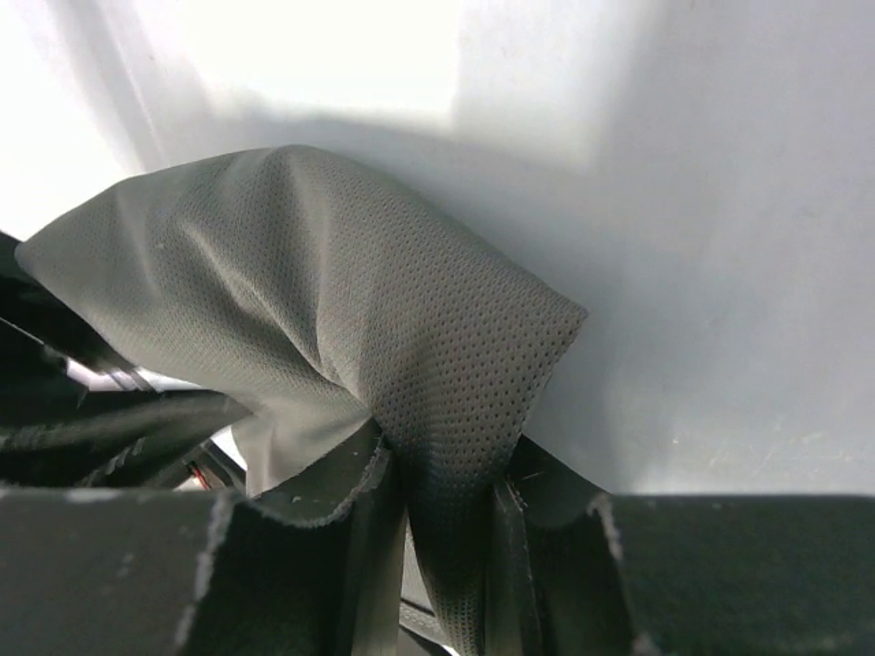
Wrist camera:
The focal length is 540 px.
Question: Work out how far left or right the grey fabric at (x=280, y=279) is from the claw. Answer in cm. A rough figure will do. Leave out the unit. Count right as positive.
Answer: -4

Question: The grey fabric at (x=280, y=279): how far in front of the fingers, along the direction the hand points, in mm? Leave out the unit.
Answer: 12

